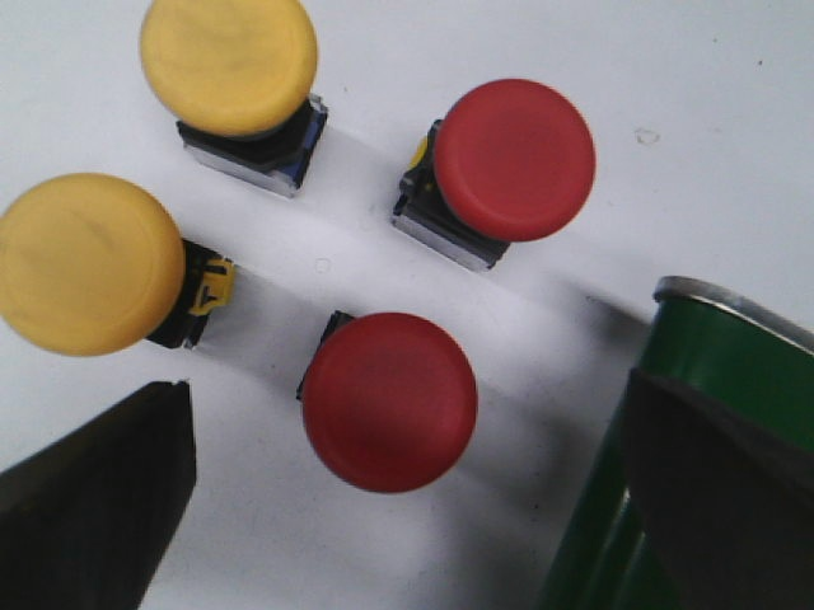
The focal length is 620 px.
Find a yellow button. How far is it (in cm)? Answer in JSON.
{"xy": [92, 250], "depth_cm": 13.0}
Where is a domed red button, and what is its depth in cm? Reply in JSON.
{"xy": [388, 388], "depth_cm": 13.5}
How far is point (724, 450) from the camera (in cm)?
7.9
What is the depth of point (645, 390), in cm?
10.0
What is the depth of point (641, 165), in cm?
23.2
